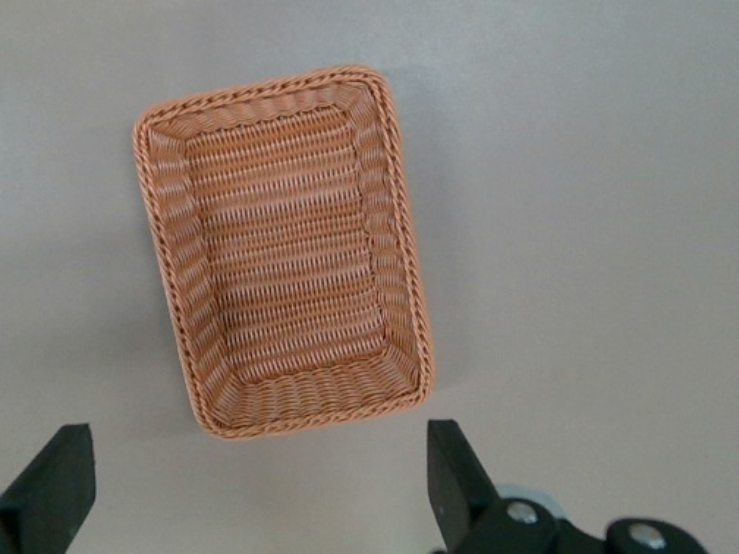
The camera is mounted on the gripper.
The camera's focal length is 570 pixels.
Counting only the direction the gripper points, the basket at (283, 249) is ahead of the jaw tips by 43.7 cm.
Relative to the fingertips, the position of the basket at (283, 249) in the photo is higher.
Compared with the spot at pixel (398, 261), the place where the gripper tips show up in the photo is lower.
